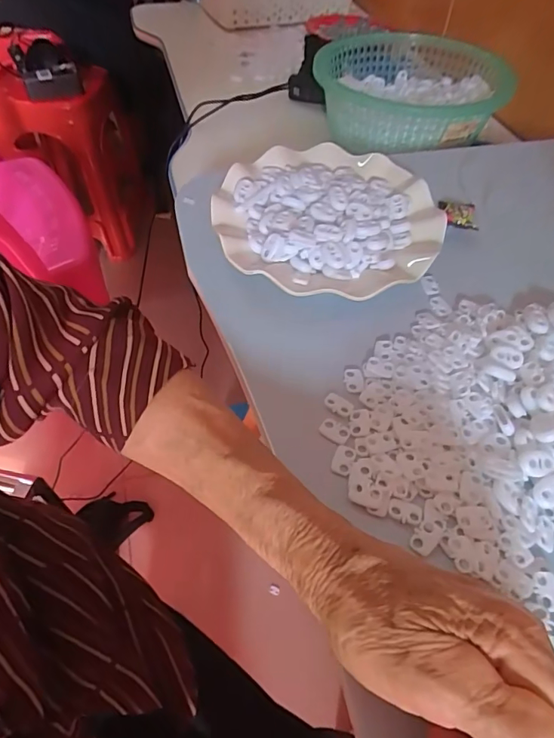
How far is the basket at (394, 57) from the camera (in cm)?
57.3
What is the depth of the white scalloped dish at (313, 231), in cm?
38.4
